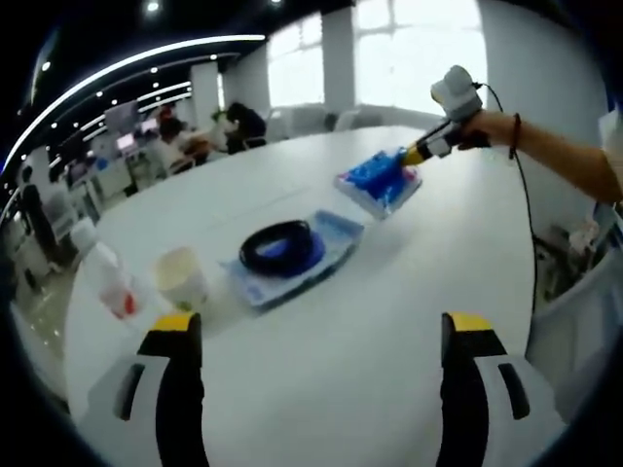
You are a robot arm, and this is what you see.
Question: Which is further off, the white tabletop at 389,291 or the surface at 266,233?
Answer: The surface at 266,233

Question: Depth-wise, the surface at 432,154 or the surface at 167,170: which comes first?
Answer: The surface at 432,154

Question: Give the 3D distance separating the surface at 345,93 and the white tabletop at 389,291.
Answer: 2948 millimeters

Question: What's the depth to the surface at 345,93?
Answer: 2436 millimeters

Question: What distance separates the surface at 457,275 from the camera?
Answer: 259 millimeters

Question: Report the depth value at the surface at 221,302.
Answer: 242 millimeters

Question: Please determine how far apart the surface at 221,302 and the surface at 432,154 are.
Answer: 372 millimeters

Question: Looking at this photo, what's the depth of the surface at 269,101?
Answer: 3749 millimeters

